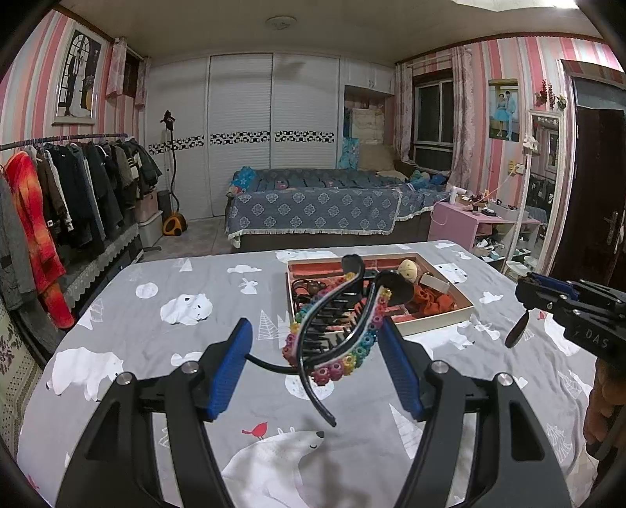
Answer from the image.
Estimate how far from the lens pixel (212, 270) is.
Its depth is about 53.9 centimeters.
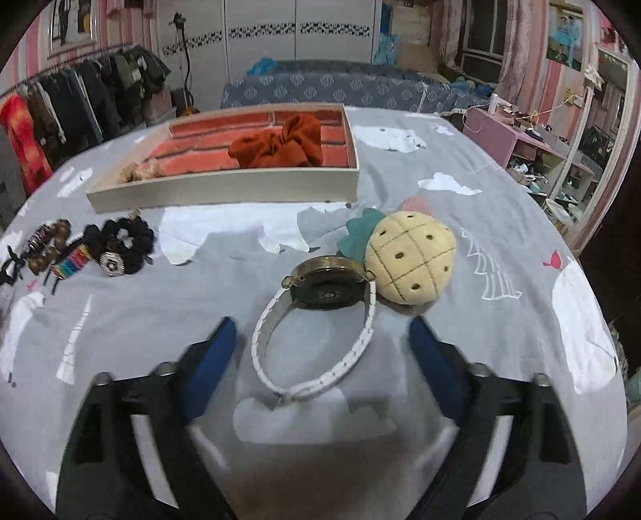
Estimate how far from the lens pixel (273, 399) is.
Its depth is about 10.6 centimeters.
